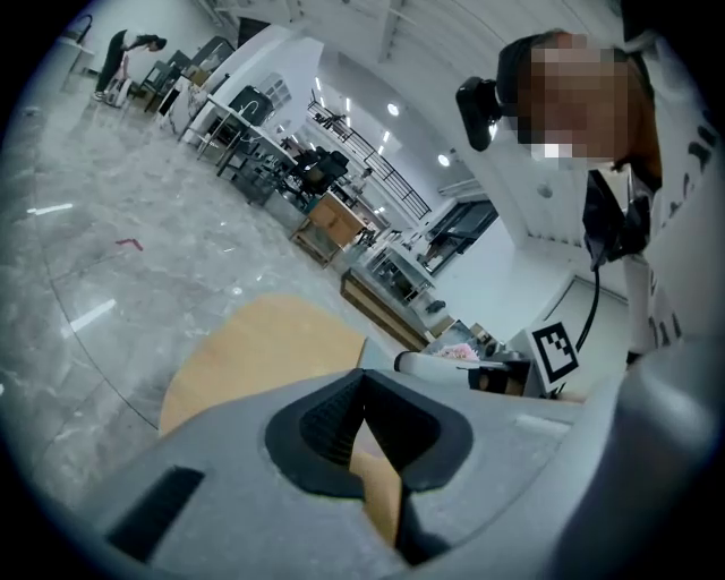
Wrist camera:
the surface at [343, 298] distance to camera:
1.9 m
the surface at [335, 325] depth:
0.4 m
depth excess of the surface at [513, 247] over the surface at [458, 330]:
0.6 m
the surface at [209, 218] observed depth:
1.0 m
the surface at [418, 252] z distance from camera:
3.7 m
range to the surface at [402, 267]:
3.4 m
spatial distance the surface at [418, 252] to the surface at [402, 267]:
0.6 m
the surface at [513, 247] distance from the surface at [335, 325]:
3.9 m
